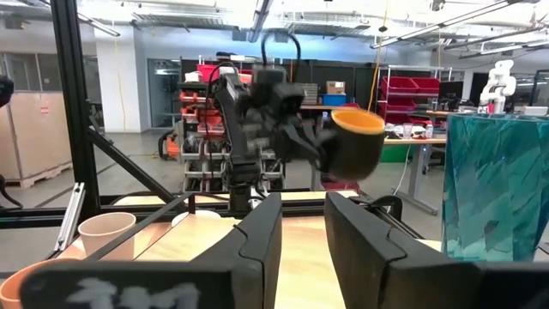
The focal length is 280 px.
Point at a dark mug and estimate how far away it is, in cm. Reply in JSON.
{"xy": [352, 141], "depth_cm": 40.0}
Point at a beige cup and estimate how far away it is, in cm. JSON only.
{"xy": [107, 226], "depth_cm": 45.7}
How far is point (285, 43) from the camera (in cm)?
479.3
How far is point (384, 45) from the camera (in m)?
4.89
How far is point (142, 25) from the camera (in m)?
4.81
